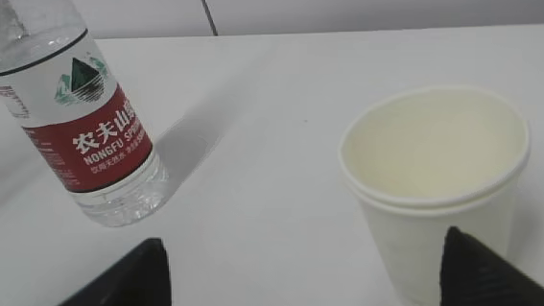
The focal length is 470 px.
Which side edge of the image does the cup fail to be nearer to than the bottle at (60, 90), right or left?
left
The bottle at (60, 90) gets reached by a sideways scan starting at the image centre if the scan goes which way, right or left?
left
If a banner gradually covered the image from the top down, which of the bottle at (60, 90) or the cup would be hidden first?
the bottle
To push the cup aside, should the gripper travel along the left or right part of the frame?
right
